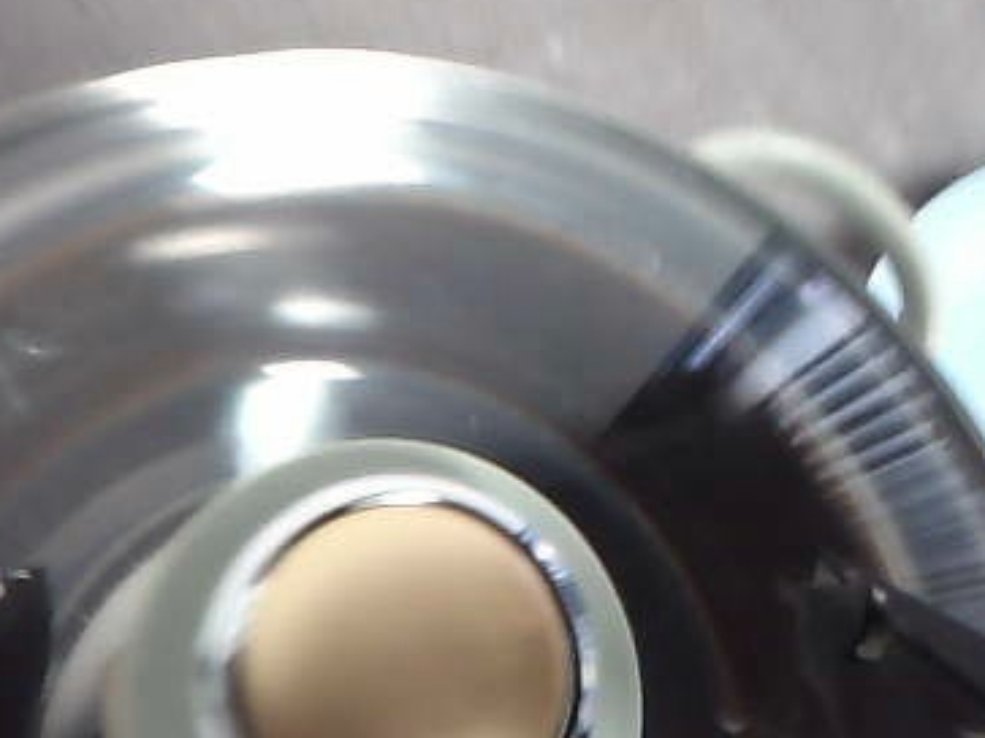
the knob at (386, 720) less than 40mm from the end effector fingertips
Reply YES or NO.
YES
